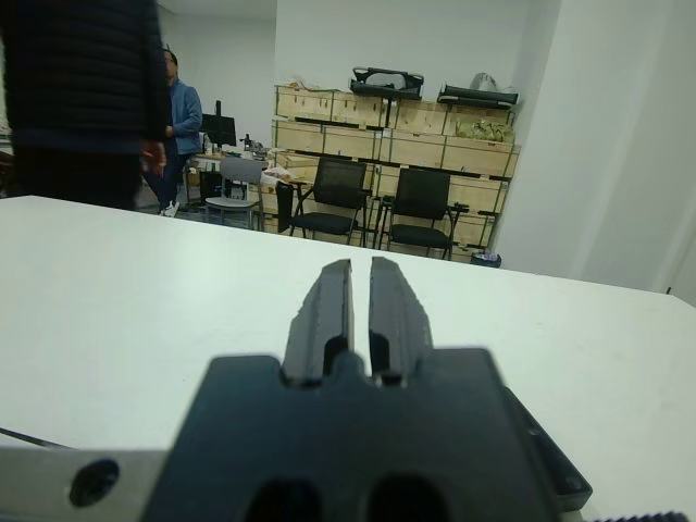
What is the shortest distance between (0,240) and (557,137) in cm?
286.9

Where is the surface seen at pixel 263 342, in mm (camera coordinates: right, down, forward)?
(-88, 58, 299)

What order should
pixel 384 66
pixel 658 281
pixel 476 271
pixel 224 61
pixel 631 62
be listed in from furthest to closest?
pixel 224 61 → pixel 384 66 → pixel 658 281 → pixel 631 62 → pixel 476 271

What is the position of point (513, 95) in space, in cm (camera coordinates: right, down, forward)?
(119.7, -142.3, 248.3)

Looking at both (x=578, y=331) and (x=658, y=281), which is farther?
(x=658, y=281)

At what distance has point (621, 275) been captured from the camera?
2477 millimetres

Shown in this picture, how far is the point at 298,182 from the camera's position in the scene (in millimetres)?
2777

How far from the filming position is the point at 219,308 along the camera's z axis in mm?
350

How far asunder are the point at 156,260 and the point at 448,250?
2.327 m

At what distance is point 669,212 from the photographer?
227.3 cm

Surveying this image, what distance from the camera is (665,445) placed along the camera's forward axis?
9.17 inches

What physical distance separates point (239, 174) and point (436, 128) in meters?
1.739

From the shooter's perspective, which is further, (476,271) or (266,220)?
(266,220)

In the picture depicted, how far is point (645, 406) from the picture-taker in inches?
10.79

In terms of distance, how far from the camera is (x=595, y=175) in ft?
7.634

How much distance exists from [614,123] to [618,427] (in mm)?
2782

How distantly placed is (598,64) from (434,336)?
2791mm

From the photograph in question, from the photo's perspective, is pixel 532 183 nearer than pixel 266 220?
Yes

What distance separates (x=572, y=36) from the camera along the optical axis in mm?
2112

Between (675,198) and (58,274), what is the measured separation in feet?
10.671

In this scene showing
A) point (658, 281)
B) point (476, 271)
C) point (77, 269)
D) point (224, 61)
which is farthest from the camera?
point (224, 61)

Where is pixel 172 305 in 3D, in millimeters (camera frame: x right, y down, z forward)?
(-198, 27, 343)

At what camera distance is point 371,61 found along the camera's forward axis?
2.926 metres
